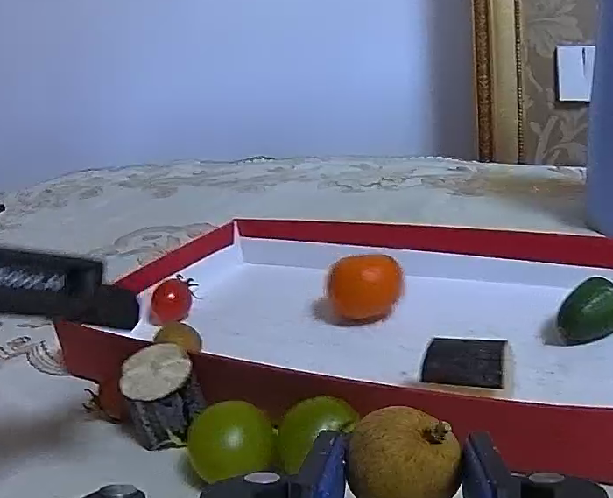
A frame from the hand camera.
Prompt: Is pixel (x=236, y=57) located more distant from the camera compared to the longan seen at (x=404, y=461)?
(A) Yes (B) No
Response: A

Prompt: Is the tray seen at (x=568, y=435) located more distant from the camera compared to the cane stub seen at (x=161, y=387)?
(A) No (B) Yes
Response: A

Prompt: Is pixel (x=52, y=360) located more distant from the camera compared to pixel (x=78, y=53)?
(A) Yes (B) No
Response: B

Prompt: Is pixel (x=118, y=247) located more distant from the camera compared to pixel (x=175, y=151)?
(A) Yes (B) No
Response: B

